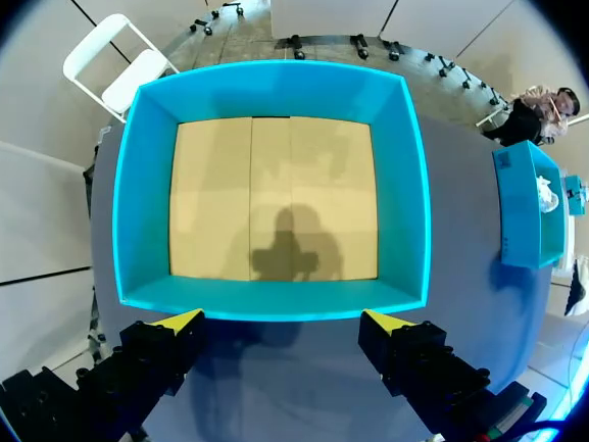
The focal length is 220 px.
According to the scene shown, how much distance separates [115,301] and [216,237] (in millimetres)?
290

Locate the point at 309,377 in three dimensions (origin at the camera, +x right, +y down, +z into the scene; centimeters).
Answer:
(3.3, 29.4, 33.1)

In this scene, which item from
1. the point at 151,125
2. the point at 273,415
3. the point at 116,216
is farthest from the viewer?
the point at 273,415

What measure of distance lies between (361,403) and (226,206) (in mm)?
499

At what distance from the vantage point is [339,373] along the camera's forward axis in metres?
0.334

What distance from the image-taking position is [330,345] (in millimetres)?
336

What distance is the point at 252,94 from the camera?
0.915 feet

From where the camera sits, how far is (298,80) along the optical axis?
248 mm

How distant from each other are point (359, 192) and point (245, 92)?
9.46 inches

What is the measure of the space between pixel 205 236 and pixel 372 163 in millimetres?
307

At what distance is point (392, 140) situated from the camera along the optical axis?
0.277 m

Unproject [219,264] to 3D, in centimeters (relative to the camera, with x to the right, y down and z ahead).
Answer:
(-12.0, 7.0, 32.9)

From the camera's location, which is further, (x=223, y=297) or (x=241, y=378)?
(x=241, y=378)

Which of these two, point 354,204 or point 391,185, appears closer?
point 391,185

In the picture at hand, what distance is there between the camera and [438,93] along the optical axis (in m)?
1.290

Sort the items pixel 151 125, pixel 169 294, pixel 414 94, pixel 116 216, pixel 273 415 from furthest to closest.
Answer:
pixel 414 94 > pixel 273 415 > pixel 151 125 > pixel 169 294 > pixel 116 216

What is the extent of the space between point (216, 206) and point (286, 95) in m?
0.207

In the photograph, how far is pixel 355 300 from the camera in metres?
0.234

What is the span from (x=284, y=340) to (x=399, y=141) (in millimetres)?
362

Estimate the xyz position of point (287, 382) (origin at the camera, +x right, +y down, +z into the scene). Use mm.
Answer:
(-10, 306, 328)

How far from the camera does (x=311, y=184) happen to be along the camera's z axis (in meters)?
0.344

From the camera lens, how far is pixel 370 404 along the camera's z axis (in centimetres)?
33.2
